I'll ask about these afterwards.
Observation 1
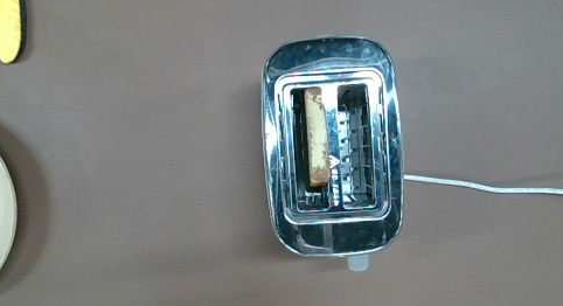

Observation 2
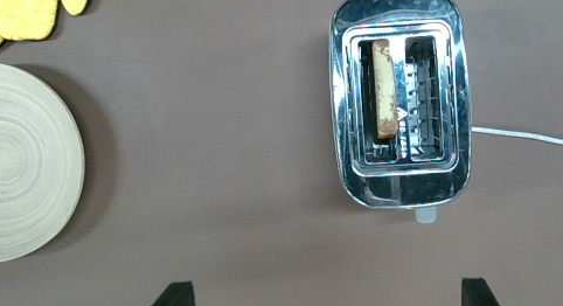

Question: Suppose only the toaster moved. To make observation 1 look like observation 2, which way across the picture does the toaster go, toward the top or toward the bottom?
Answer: toward the top

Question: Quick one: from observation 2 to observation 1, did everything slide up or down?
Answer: down

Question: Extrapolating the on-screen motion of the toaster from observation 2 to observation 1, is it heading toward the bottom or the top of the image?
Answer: the bottom

